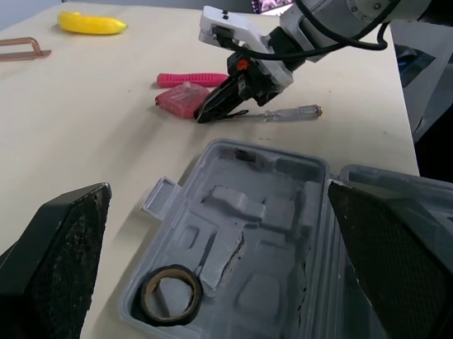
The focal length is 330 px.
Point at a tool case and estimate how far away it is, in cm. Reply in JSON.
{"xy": [250, 223], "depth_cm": 26.1}
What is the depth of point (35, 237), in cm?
6.5
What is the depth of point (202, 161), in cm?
31.1
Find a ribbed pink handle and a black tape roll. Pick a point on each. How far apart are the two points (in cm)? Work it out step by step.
Ribbed pink handle: at (208, 80), depth ≈ 45.5 cm
Black tape roll: at (178, 272), depth ≈ 22.7 cm
Offset across the image ≈ 19.1 cm
Depth offset = 45.5 − 22.7 = 22.8 cm
Total distance = √(offset across the image² + depth offset²) = √(19.1² + 22.8²) = 29.7 cm
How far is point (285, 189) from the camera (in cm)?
28.8
